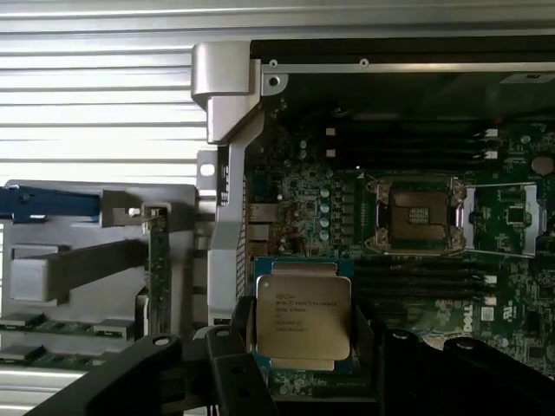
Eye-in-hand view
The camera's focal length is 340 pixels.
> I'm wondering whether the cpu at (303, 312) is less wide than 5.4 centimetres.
Yes
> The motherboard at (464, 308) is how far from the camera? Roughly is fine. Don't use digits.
Thirty-three centimetres
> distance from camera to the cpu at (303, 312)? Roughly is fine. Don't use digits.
Fourteen centimetres
